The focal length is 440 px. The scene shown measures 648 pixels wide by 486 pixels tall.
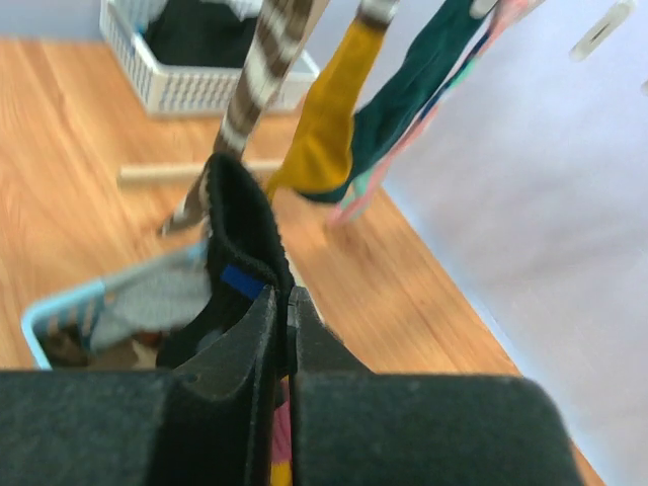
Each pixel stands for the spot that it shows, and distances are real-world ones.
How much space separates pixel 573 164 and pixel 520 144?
73 mm

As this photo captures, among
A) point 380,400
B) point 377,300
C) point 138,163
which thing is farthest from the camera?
point 377,300

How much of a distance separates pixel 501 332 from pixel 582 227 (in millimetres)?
208

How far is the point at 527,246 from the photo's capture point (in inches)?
25.57

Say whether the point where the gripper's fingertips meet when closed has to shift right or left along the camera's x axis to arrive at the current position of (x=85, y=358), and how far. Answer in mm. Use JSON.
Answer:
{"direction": "left", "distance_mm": 170}

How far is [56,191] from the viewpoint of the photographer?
1.492ft

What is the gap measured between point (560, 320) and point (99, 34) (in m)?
0.801

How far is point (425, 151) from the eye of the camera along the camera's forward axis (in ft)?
2.374

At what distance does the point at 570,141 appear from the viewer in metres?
0.580

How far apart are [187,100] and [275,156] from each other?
0.502ft

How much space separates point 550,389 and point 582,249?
8.97 inches

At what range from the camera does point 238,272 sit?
0.499 ft

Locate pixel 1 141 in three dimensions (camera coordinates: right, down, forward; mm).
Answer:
(-352, -111, 454)

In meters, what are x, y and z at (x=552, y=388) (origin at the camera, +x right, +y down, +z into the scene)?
(0.346, 0.221, 0.674)

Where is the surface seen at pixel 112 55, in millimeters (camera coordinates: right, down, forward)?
(-307, -273, 614)

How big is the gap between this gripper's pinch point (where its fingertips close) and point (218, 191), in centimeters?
5.0

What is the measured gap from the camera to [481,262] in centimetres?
70.4

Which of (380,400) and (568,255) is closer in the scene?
(380,400)

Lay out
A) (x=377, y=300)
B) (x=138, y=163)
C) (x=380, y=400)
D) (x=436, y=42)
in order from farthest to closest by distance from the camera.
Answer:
1. (x=377, y=300)
2. (x=138, y=163)
3. (x=436, y=42)
4. (x=380, y=400)

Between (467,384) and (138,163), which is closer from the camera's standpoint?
(467,384)

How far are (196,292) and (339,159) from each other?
156 millimetres

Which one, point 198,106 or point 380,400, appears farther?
point 198,106

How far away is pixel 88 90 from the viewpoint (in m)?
0.555

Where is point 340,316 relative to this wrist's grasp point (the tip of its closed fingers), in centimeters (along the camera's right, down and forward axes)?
(3.3, 7.6, 41.5)

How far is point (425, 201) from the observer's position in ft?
2.447

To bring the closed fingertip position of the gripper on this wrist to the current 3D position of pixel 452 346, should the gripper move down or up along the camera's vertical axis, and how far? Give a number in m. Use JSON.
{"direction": "down", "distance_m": 0.131}

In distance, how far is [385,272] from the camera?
654mm
